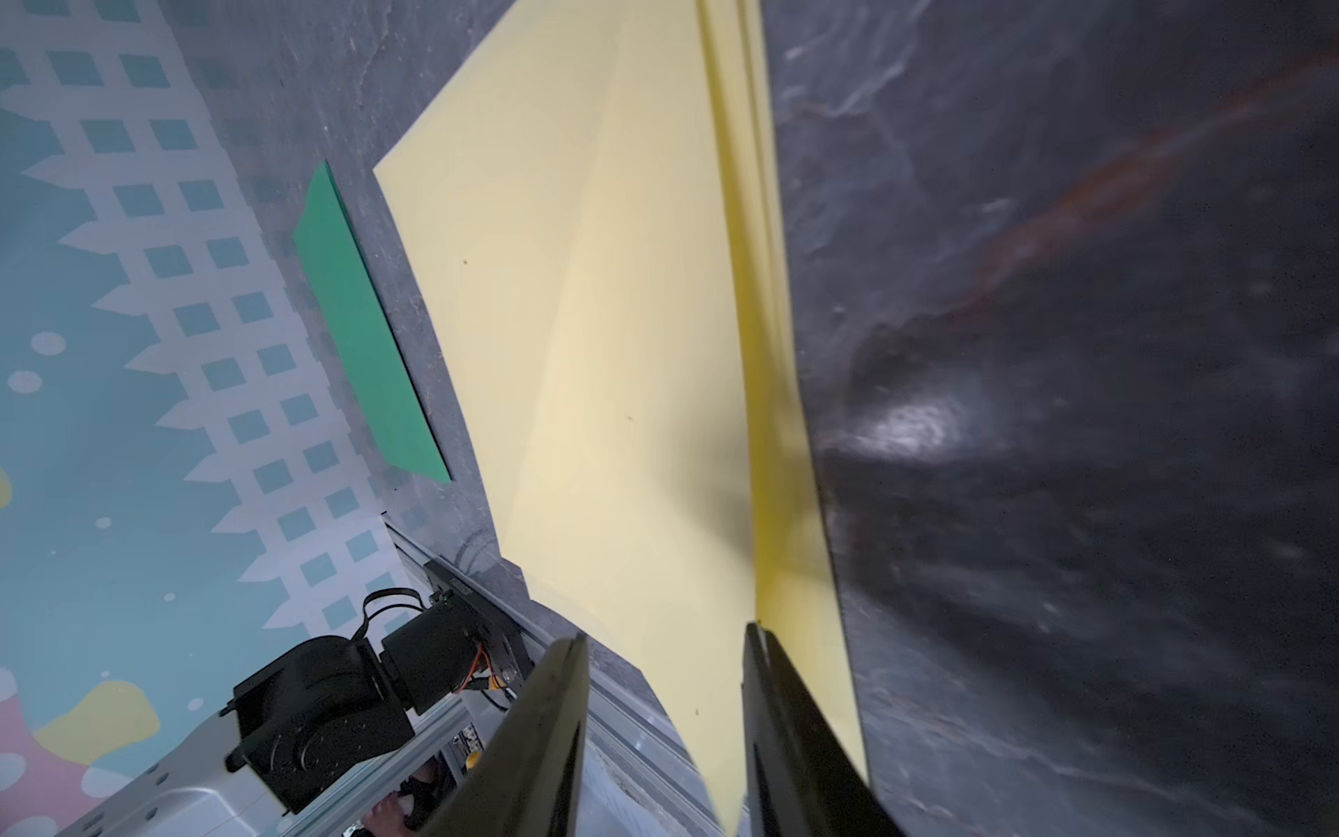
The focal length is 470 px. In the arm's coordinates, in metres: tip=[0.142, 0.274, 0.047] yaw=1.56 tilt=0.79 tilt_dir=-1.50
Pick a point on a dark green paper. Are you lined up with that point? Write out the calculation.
Dark green paper: pixel (367, 333)
Spot straight below the gripper: (765, 567)
Error right in the picture ≈ -0.316 m
Error up in the picture ≈ -0.031 m (measured parallel to the ground, though from here the point appears above the landing spot)
Picture right, in the arm's axes = (cos(yaw), sin(yaw)) = (cos(1.56), sin(1.56)) = (0.011, 1.000)
Picture up, in the arm's axes = (-sin(yaw), cos(yaw)) = (-1.000, 0.011)
Move = error right · picture right + error up · picture up = -0.316 · (0.011, 1.000) + (-0.031) · (-1.000, 0.011) = (0.028, -0.316) m
Target = tip + move = (0.142, 0.274) + (0.028, -0.316) = (0.170, -0.042) m
Distance to move = √(0.028² + (-0.316)²) = 0.317 m
Lined up (within 0.02 m)? 0.317 ≥ 0.02, so no
